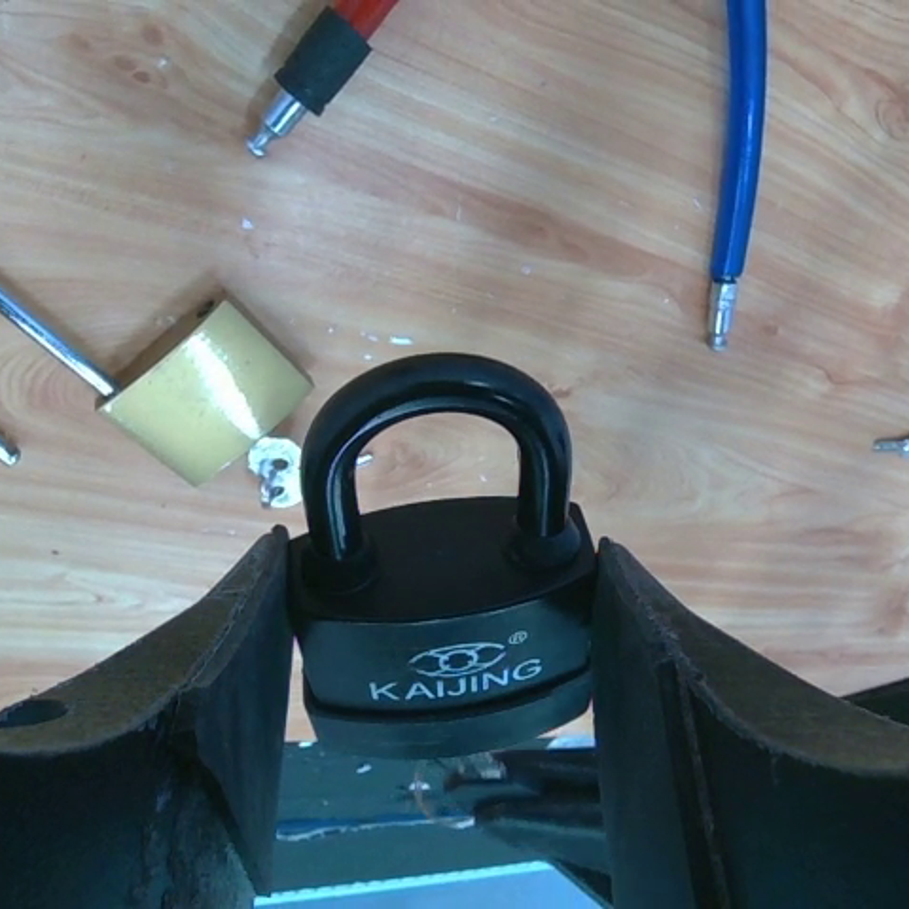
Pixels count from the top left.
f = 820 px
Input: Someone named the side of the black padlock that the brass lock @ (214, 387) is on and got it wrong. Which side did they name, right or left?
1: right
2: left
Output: 1: right
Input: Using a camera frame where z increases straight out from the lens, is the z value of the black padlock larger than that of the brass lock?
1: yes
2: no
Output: 2: no
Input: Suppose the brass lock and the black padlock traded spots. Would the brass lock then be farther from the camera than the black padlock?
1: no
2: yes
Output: 1: no
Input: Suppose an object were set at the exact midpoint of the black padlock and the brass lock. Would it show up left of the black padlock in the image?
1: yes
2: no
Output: 1: yes
